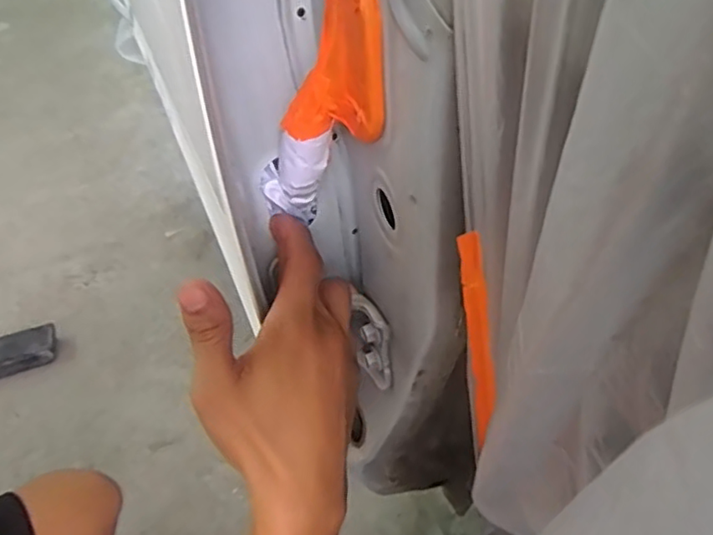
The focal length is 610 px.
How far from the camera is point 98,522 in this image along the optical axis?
0.683m

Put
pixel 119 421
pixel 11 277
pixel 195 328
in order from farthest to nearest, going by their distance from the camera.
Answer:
pixel 11 277 → pixel 119 421 → pixel 195 328

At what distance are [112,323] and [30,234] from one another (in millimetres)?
451

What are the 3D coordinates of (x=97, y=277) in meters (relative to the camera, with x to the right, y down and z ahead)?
(-0.540, 0.022, 1.303)

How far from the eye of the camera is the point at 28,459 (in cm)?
98.8

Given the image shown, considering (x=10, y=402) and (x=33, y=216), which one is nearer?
(x=10, y=402)

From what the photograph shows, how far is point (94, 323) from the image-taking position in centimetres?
122.0

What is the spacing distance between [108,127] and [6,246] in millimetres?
518

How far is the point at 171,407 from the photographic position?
100.4 cm

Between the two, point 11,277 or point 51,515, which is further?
point 11,277

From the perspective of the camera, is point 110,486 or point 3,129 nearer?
point 110,486

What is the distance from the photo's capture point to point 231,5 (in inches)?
12.26

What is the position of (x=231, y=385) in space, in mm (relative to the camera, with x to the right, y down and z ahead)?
(-63, 59, 309)

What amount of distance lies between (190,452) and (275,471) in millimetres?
685

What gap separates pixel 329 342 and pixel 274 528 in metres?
0.100

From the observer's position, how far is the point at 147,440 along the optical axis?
0.973m

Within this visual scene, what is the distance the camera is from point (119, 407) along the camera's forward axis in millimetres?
1045

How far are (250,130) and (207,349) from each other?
5.06 inches

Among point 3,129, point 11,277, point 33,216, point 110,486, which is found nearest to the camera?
point 110,486

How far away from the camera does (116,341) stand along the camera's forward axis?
1168 mm

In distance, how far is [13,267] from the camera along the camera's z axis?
1382 mm

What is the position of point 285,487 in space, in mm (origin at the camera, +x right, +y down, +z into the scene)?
(-37, 114, 318)

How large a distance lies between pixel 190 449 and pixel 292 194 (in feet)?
2.288
